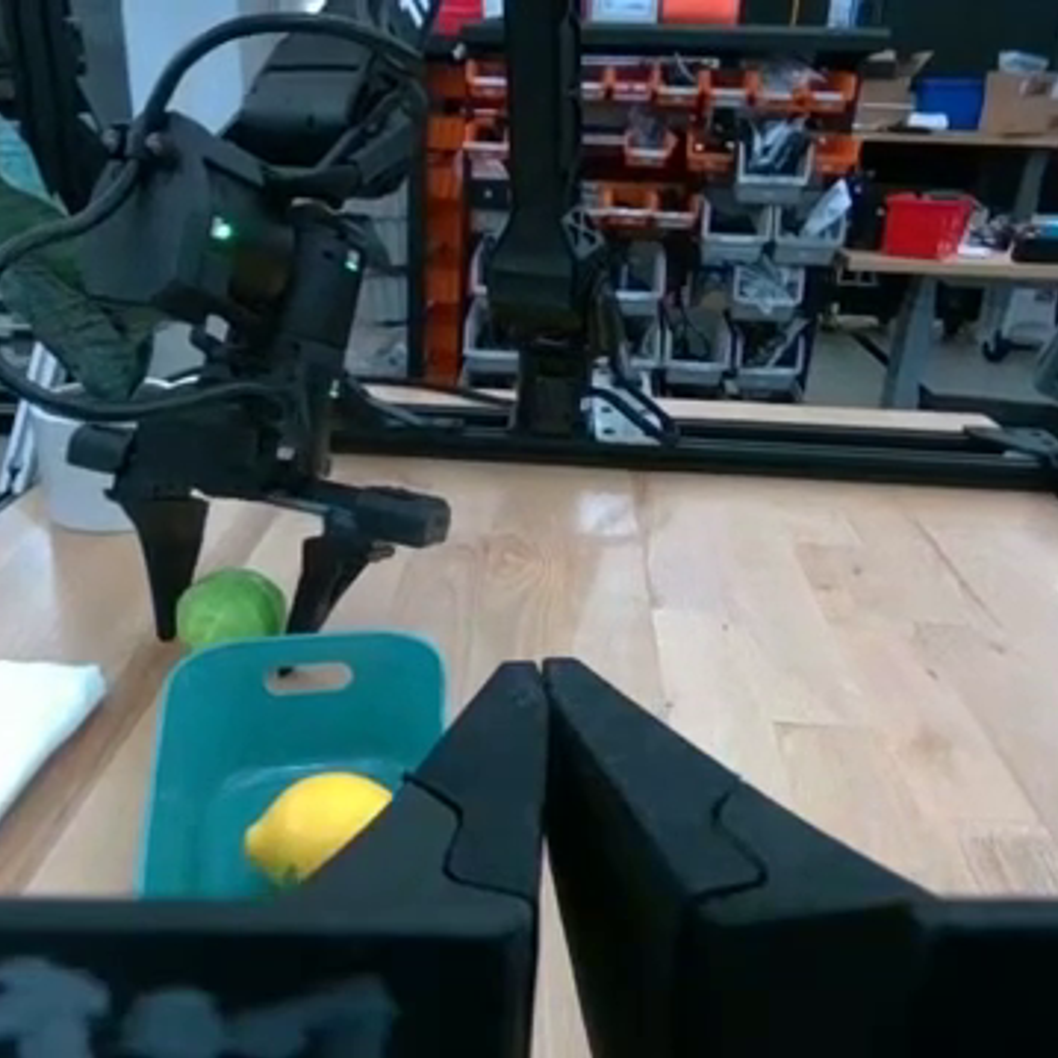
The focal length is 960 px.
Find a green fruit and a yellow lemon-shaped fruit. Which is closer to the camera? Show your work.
Green fruit: pixel (234, 605), depth ≈ 46.1 cm
Yellow lemon-shaped fruit: pixel (325, 808), depth ≈ 32.0 cm
Compare the depths: 32.0 < 46.1
Answer: yellow lemon-shaped fruit
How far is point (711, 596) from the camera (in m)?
0.545
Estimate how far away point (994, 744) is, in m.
0.422
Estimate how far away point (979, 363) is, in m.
3.510
